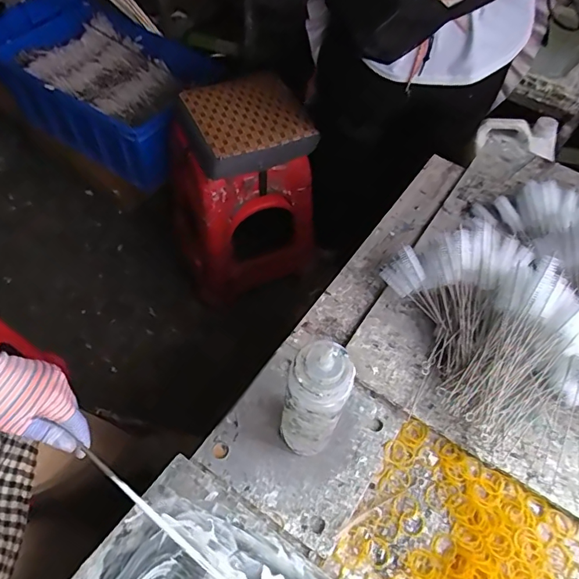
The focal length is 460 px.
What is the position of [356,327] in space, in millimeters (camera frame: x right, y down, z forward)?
(94, 54, 655)

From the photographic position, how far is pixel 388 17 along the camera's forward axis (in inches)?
27.05

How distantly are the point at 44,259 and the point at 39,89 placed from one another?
50.8cm

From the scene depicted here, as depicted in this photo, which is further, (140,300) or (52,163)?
(52,163)

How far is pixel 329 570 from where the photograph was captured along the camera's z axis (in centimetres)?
50.2

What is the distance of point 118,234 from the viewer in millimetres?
1557

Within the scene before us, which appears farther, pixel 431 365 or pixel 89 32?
pixel 89 32

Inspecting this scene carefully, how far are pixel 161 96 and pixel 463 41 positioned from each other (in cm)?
97.7

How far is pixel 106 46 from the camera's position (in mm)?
1374

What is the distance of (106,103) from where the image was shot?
1.328 metres

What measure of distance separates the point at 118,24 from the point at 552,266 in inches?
54.91

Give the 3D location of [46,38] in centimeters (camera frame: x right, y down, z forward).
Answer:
(-69.7, -72.0, 133.1)

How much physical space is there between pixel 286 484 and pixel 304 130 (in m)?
0.761

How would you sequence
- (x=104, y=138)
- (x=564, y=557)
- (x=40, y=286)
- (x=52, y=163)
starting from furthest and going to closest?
(x=52, y=163) → (x=40, y=286) → (x=104, y=138) → (x=564, y=557)

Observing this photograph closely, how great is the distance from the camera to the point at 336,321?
2.173 ft

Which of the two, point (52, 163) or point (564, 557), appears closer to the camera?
point (564, 557)

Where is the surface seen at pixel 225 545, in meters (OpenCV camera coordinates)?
(-0.070, 0.280, 0.508)

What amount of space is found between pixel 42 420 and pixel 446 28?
2.410ft

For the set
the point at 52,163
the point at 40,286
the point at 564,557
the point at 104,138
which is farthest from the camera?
the point at 52,163

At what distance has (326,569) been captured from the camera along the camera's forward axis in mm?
502

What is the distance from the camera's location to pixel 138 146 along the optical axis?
1228mm

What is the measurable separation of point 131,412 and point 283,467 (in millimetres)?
820

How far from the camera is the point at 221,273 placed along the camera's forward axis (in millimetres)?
1329
